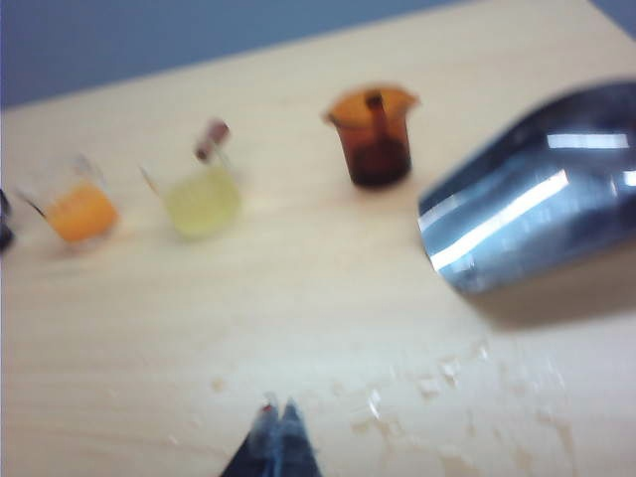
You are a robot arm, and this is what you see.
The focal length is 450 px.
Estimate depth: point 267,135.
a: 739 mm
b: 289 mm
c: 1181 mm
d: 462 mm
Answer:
d
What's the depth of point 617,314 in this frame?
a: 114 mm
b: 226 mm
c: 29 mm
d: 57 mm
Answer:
b
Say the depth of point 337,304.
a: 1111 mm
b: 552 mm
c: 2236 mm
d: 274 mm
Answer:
d
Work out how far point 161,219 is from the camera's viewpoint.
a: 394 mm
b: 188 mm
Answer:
a
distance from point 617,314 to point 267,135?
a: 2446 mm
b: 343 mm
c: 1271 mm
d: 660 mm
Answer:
b
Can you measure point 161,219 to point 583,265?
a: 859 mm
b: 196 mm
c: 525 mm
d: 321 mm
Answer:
d
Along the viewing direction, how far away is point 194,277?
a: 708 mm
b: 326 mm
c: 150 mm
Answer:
b
